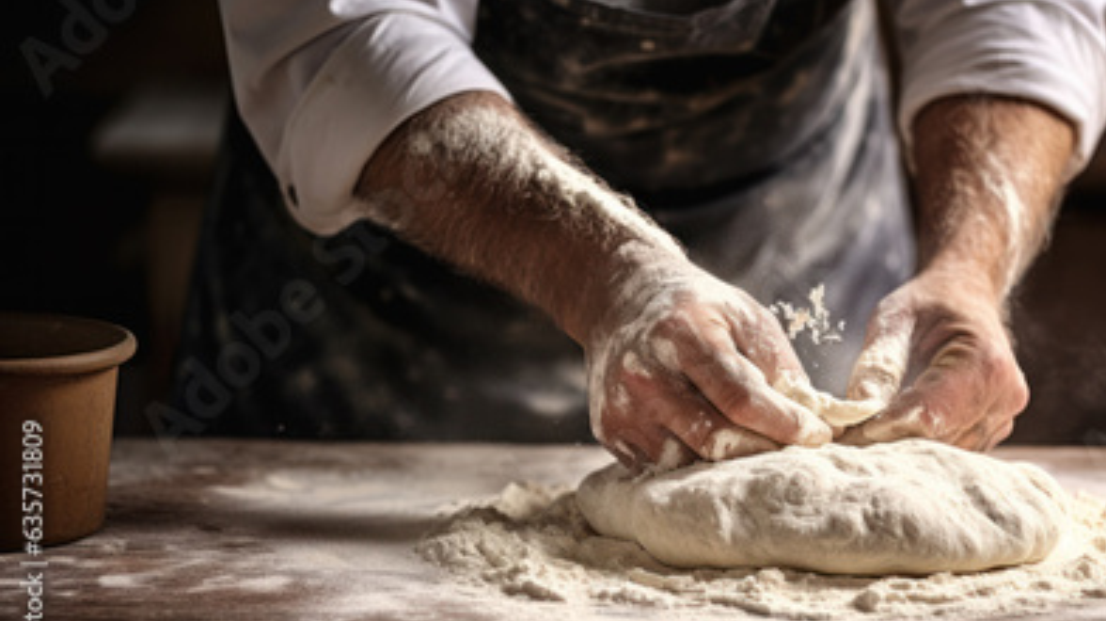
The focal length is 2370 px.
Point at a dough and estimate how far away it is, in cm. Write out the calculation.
Position in the image: (833, 509)
Opposite edges: (579, 503), (1065, 509)
Span in pixels = sqrt((1065 - 579)**2 + (509 - 503)**2) = 486 px
True span ~ 27.0 cm
Depth = focal length * true span / span in pixels = 2370 * 27.0 / 486 = 131.7 cm
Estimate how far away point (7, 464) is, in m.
1.326
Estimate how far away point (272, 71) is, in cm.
156.6
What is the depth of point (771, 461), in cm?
134.5
